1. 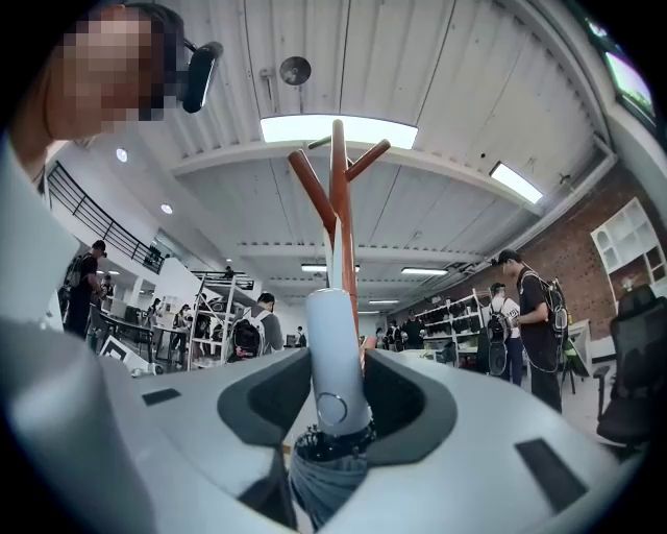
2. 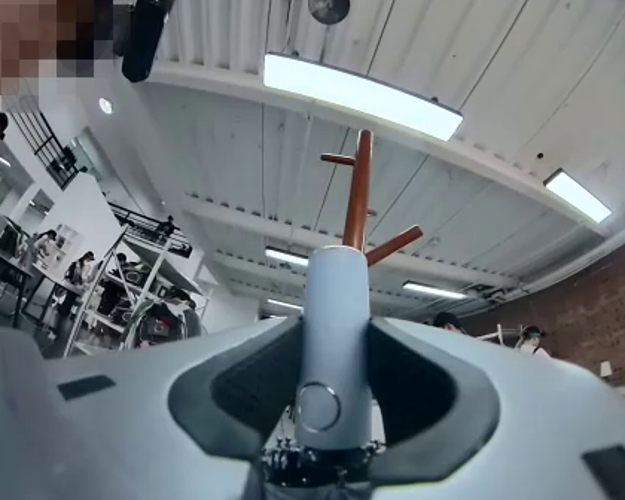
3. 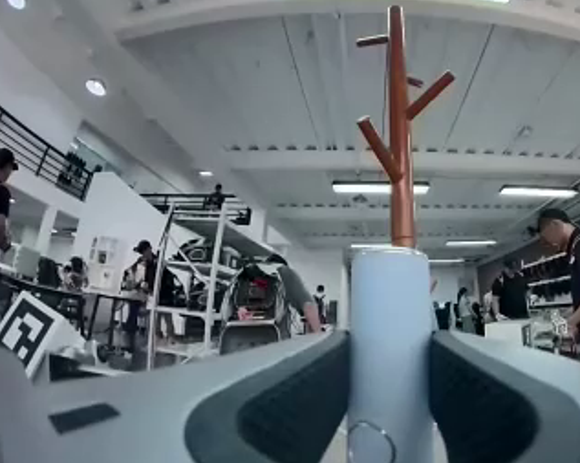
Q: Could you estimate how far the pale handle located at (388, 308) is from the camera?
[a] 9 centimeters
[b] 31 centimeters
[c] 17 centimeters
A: [a] 9 centimeters
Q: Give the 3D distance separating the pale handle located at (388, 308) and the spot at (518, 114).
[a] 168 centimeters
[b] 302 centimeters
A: [b] 302 centimeters
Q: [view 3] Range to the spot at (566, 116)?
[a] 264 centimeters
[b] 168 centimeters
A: [b] 168 centimeters
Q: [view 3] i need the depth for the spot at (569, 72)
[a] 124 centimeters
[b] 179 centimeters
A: [a] 124 centimeters
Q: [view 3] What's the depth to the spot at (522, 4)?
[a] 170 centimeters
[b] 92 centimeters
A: [b] 92 centimeters
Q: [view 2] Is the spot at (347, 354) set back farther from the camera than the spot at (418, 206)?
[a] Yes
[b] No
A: [b] No
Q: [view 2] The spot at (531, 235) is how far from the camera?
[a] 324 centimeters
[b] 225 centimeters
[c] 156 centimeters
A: [b] 225 centimeters
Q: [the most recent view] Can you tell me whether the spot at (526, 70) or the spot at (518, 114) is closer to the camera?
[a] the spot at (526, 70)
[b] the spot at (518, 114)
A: [a] the spot at (526, 70)
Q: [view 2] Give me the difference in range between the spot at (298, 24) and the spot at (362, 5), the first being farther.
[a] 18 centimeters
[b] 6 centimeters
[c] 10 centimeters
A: [a] 18 centimeters
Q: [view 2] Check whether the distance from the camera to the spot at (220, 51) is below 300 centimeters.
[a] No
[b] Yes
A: [b] Yes
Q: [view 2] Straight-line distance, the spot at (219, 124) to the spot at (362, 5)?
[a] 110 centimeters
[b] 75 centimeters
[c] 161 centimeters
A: [c] 161 centimeters
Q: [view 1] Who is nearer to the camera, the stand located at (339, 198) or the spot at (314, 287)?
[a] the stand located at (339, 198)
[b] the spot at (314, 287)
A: [a] the stand located at (339, 198)
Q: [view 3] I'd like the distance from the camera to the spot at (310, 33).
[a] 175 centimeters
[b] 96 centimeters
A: [a] 175 centimeters
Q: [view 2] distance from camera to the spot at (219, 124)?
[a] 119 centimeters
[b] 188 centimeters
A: [b] 188 centimeters
